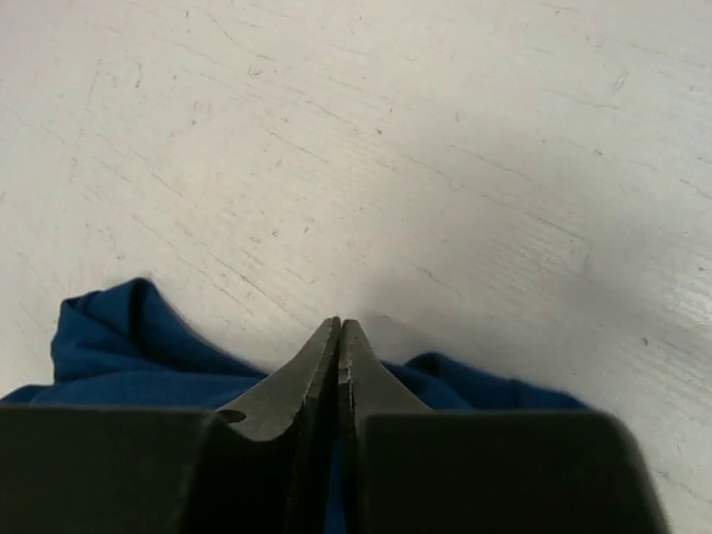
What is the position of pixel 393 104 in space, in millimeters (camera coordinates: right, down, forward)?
(13, -57, 167)

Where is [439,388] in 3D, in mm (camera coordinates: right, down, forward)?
(25, 36, 140)

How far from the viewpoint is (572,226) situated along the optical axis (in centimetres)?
13.9

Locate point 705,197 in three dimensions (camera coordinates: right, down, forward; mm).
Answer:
(93, -18, 125)

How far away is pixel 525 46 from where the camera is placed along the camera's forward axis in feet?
0.484

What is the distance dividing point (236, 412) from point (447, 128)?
0.386ft

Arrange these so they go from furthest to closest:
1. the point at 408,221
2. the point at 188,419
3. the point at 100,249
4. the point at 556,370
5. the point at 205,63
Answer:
the point at 100,249 > the point at 205,63 > the point at 408,221 > the point at 556,370 > the point at 188,419

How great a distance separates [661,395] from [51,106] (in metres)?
0.305

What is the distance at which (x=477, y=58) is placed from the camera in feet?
0.505

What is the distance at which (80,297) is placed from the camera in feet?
0.727

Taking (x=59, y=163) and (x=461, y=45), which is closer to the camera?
(x=461, y=45)

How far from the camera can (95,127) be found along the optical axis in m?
0.240

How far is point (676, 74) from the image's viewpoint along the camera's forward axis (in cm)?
12.9

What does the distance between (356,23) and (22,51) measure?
0.215 meters

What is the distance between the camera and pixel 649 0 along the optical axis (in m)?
0.133

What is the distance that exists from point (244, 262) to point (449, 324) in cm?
8.7

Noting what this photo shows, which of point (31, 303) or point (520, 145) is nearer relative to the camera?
point (520, 145)

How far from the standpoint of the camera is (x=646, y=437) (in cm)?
12.8

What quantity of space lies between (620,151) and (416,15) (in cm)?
8.2

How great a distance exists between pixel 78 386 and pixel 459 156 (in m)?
0.177

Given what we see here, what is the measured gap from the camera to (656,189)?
0.426ft

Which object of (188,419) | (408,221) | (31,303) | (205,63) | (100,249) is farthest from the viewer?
(31,303)

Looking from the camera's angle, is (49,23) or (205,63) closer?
(205,63)
